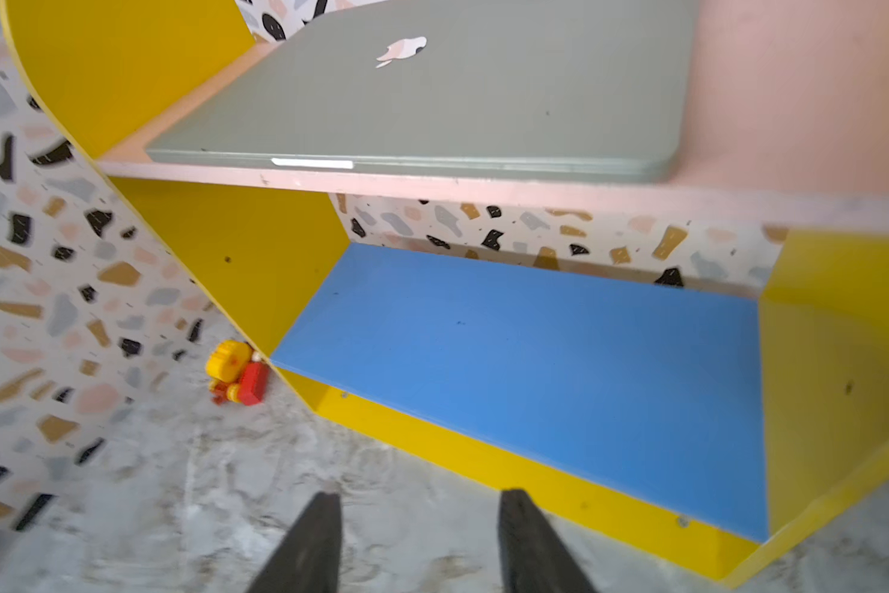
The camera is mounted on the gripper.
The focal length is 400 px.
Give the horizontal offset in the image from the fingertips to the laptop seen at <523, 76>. 4.5 cm to the right to line up with the laptop seen at <523, 76>.
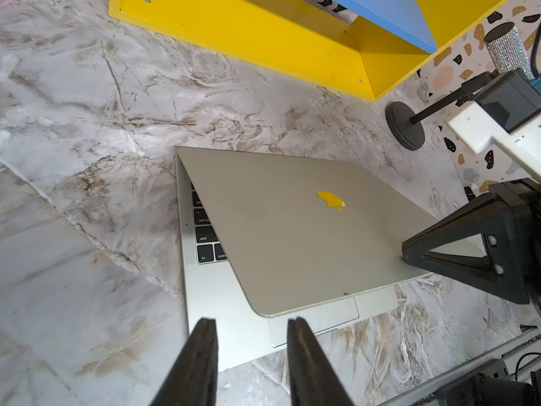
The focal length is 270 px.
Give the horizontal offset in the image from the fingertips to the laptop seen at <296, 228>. 3.3 cm to the right to line up with the laptop seen at <296, 228>.
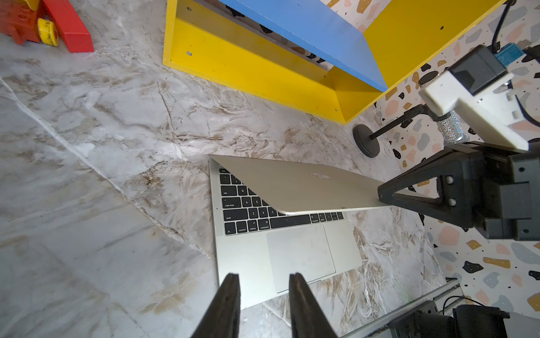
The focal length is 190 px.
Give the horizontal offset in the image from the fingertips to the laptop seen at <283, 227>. 3.1 cm to the right to line up with the laptop seen at <283, 227>.
